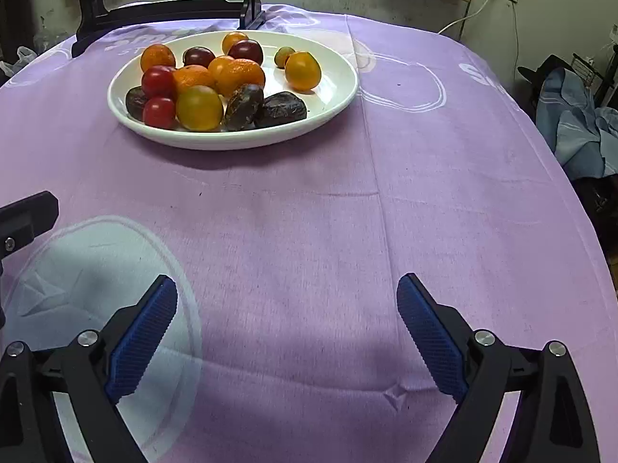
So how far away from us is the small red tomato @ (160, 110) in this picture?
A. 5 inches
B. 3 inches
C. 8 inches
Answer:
C
